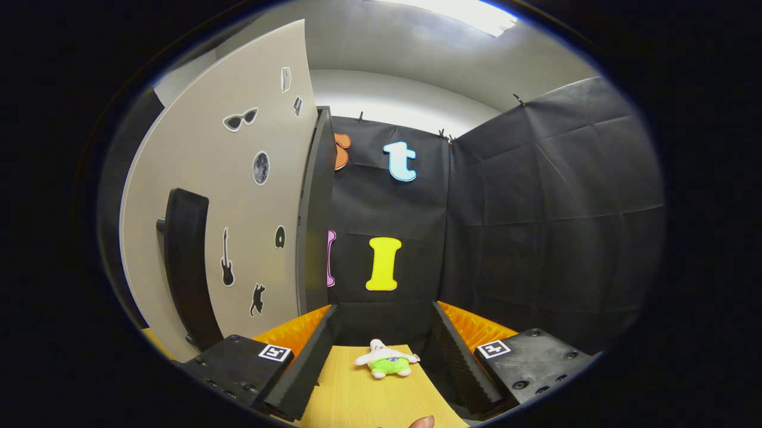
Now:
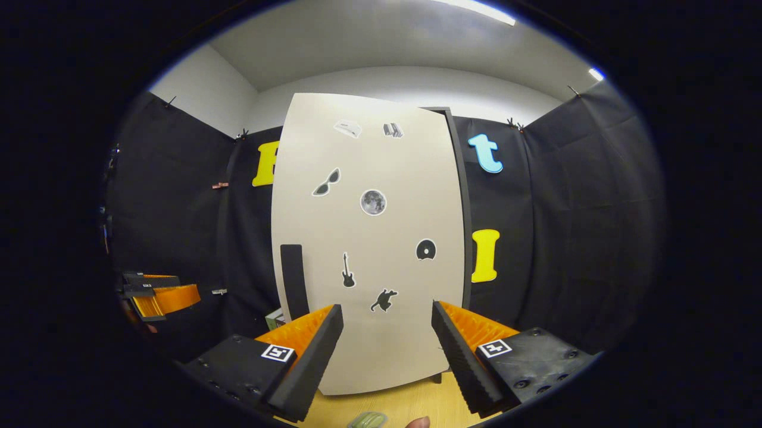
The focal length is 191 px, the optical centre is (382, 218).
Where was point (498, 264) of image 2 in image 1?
[399, 275]
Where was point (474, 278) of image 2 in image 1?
[370, 285]
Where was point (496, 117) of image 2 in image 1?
[426, 127]
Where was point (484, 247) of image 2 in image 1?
[383, 255]
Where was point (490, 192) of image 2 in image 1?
[398, 200]
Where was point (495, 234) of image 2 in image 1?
[396, 243]
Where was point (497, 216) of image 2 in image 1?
[402, 226]
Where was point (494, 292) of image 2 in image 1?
[392, 302]
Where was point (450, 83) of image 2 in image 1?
[391, 91]
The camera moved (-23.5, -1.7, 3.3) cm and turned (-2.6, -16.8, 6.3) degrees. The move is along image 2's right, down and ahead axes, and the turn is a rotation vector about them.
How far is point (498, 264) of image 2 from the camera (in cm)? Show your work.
Same point in image 1: (399, 275)
Lens distortion: too large to triangulate
Depth by eye ≈ 89.0 cm
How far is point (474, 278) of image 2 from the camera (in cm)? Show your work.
Same point in image 1: (370, 285)
Lens distortion: too large to triangulate
Depth by eye ≈ 89.4 cm
